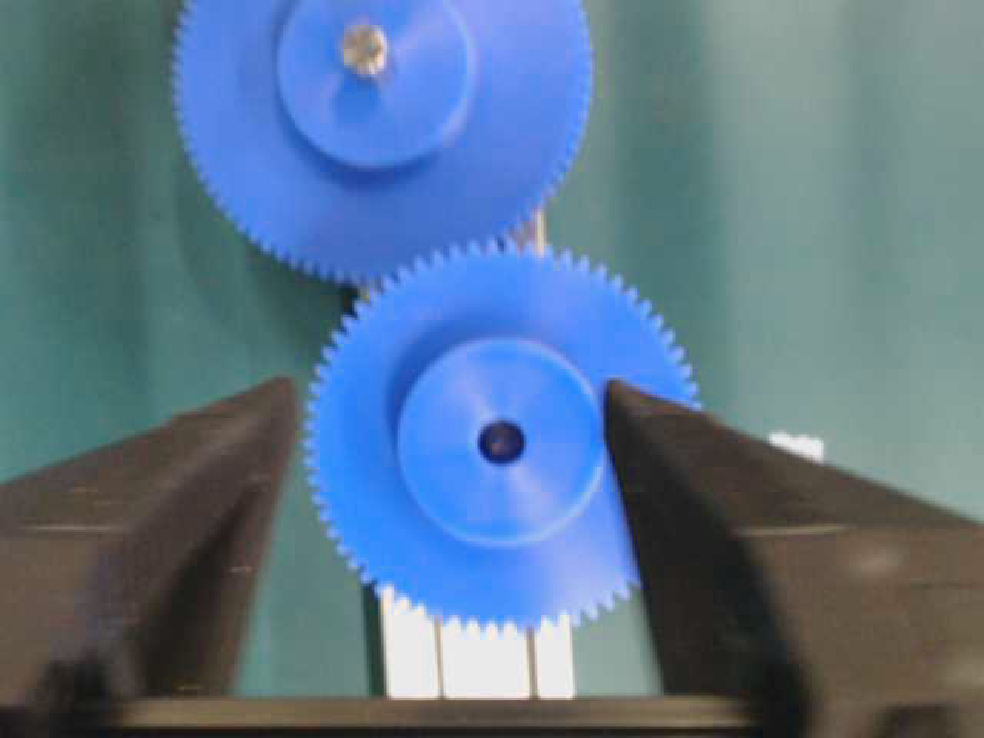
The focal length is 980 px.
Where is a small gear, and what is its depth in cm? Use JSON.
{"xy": [463, 477], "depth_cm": 23.9}
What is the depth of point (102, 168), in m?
0.33
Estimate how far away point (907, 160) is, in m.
0.31
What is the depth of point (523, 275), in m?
0.25
